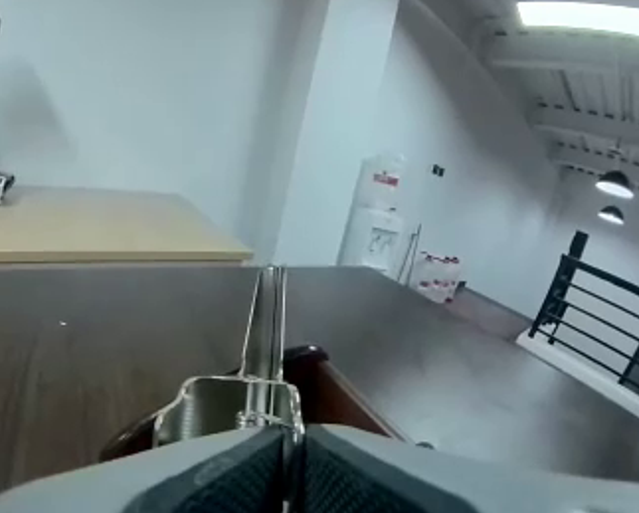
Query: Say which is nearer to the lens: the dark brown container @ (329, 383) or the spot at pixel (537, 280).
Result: dark brown container @ (329, 383)
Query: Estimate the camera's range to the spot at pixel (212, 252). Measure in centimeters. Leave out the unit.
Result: 72.0
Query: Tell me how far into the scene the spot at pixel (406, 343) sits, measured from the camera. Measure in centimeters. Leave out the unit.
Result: 47.2
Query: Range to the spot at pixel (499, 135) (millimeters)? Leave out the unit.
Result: 3284
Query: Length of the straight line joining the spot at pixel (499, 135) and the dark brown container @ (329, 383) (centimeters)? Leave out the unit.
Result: 410.5
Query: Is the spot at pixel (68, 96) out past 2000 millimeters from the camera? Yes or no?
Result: no
